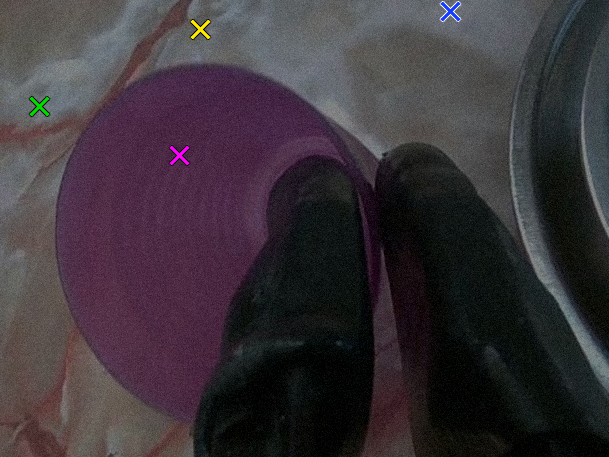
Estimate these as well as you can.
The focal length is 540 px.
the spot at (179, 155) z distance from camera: 13.7cm
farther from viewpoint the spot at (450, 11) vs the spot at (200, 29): the spot at (200, 29)
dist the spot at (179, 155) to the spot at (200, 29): 14.0cm
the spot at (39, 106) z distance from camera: 28.4cm
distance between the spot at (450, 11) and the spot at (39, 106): 21.6cm
